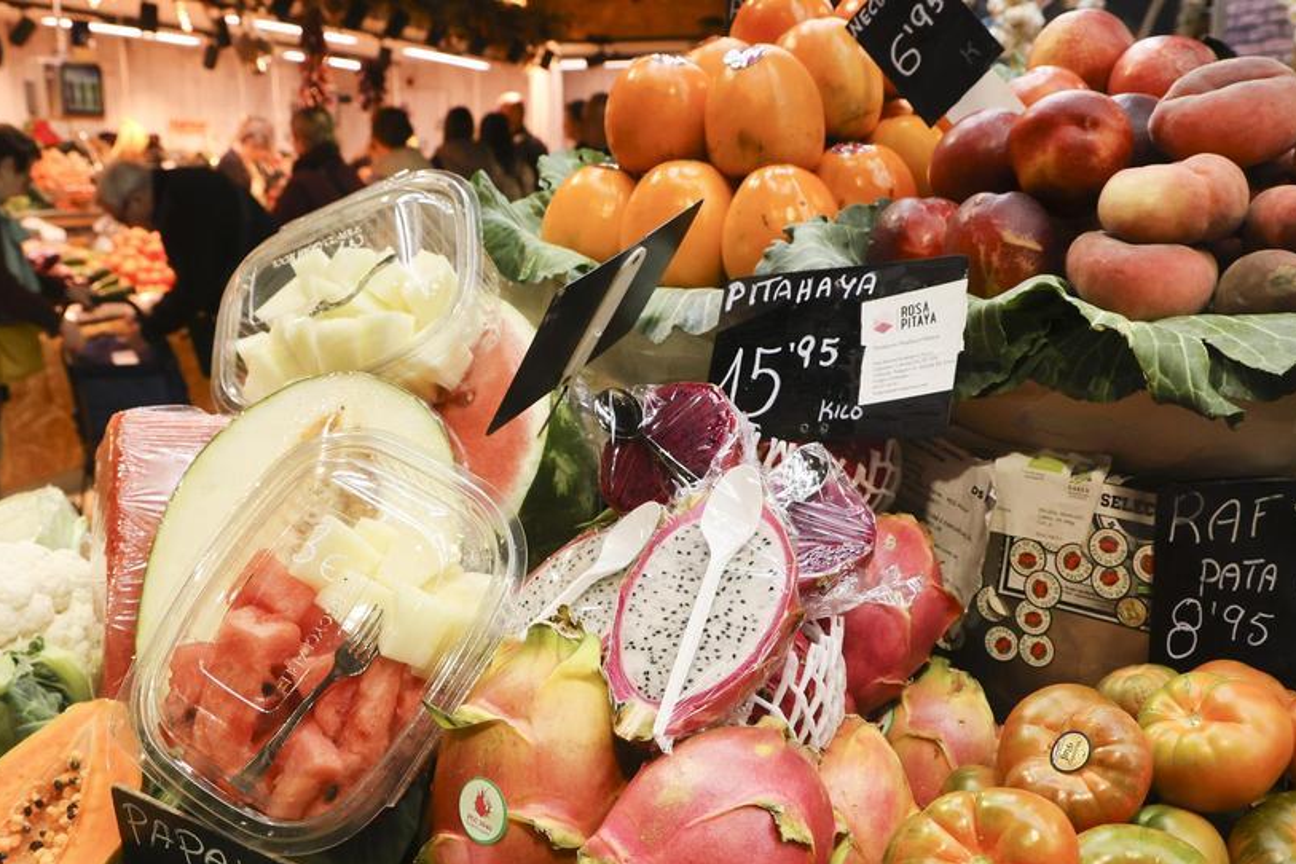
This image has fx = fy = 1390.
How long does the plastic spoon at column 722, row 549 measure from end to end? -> 116 mm.
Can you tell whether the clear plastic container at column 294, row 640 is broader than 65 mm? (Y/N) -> Y.
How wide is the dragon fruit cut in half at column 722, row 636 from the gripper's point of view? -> 67 mm.
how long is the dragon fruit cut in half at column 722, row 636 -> 105 mm.
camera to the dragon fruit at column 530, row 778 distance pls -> 505 mm.
